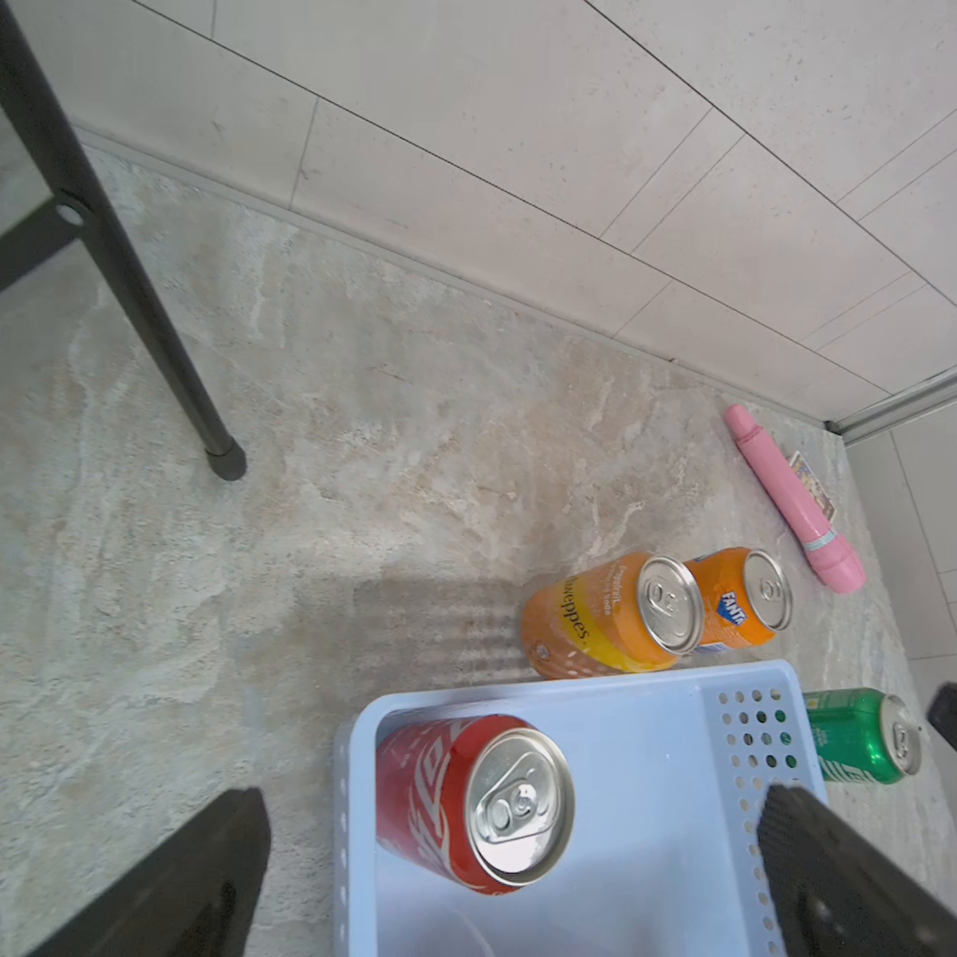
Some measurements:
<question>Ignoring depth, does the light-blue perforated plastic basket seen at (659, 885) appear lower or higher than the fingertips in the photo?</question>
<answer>lower</answer>
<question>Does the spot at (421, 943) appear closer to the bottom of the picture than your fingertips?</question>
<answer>yes</answer>
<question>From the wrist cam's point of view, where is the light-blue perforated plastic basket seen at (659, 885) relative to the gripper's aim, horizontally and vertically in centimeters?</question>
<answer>9.9 cm right, 30.0 cm down</answer>
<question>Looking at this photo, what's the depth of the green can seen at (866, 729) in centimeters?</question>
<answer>38.4 cm</answer>
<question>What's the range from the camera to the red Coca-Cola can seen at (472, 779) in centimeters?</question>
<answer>20.8 cm</answer>
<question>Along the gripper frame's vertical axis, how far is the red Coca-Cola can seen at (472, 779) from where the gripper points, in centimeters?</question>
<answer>9.6 cm down</answer>
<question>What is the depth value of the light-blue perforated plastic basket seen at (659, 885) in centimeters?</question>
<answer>36.9 cm</answer>
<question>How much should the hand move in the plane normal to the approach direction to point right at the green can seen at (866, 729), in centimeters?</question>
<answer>25.2 cm right, 22.1 cm down</answer>
